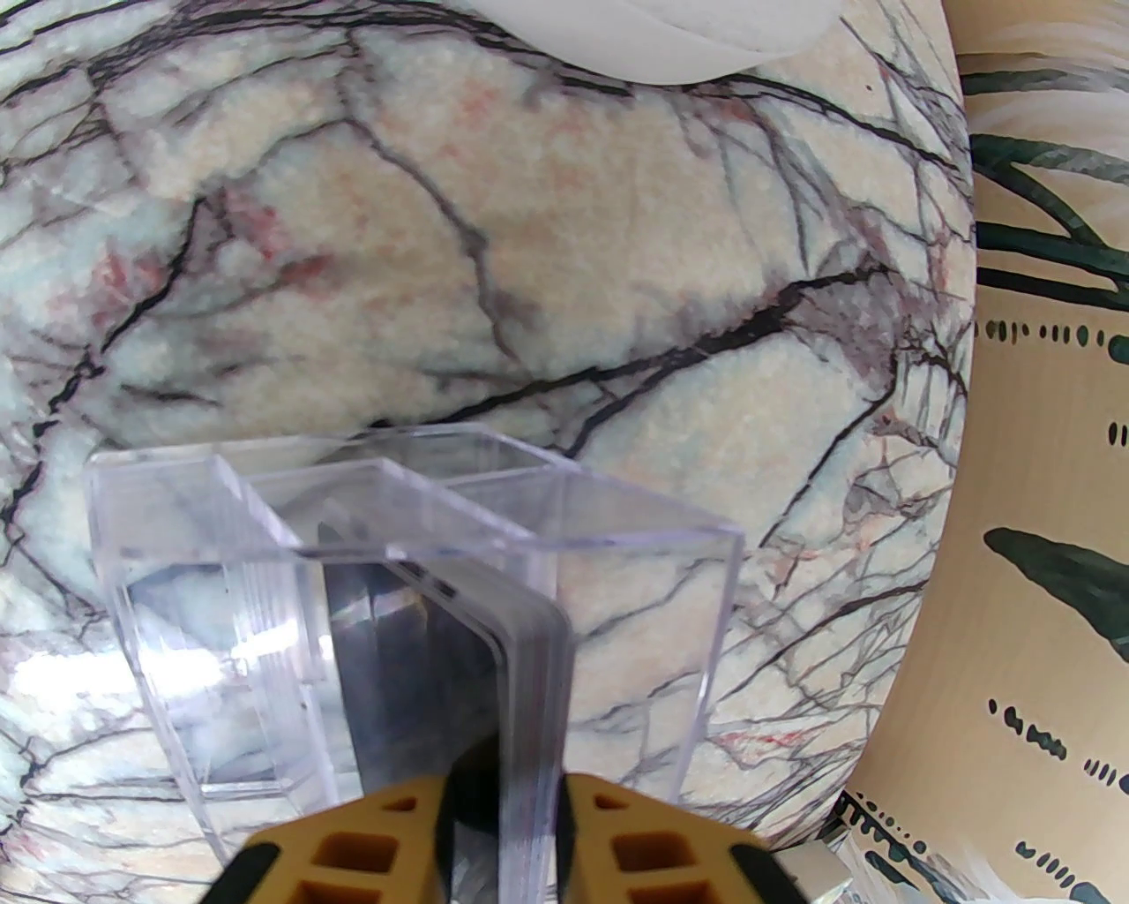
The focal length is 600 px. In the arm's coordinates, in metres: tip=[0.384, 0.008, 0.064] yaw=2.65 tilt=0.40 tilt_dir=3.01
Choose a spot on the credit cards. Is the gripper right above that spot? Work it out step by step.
Credit cards: at (527, 672)
Going straight down, the gripper lands at: (522, 750)
Gap right in the image ~ -0.003 m
Gap up in the image ~ 0.025 m
Image right, in the arm's axes = (cos(yaw), sin(yaw)) = (cos(2.65), sin(2.65)) = (-0.882, 0.472)
Image up, in the arm's axes = (-sin(yaw), cos(yaw)) = (-0.472, -0.882)
Move = gap right * image right + gap up * image up = -0.003 * (-0.882, 0.472) + 0.025 * (-0.472, -0.882) = (-0.009, -0.023) m
Goal = tip + move = (0.384, 0.008) + (-0.009, -0.023) = (0.375, -0.015) m
Distance to move = sqrt((-0.009)**2 + (-0.023)**2) = 0.025 m
Lined up (within 0.02 m)? 0.025 >= 0.02, so no
